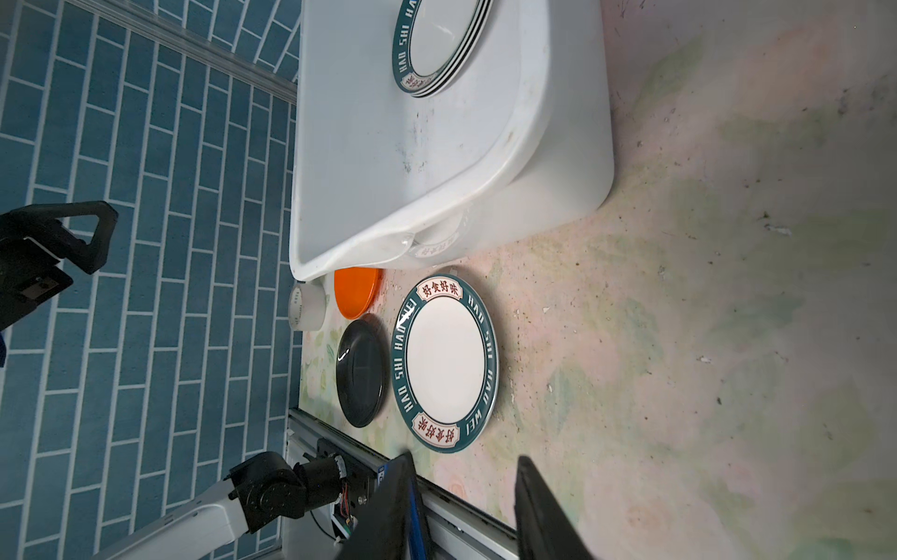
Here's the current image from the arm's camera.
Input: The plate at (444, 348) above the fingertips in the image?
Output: Yes.
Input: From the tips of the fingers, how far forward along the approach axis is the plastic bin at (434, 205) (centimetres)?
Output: The plastic bin at (434, 205) is 10.6 cm ahead.
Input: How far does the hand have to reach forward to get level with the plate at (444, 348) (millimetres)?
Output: 238 mm or so.
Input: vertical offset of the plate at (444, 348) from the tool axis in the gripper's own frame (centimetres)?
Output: You'd move 13.4 cm down.
